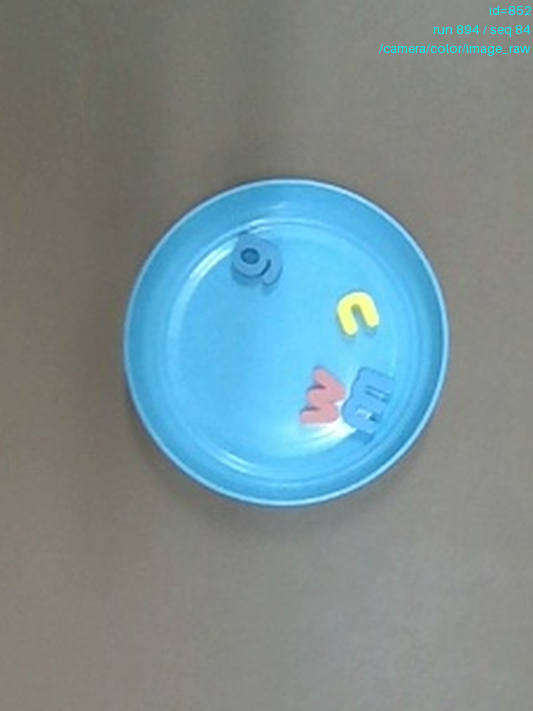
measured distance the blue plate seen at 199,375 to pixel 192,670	188 mm
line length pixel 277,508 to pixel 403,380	113 mm
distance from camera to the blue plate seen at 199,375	580 mm
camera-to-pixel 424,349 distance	565 mm
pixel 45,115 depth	621 mm
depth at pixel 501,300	579 mm
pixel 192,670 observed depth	557 mm
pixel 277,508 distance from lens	569 mm
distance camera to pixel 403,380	567 mm
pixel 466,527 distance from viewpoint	558 mm
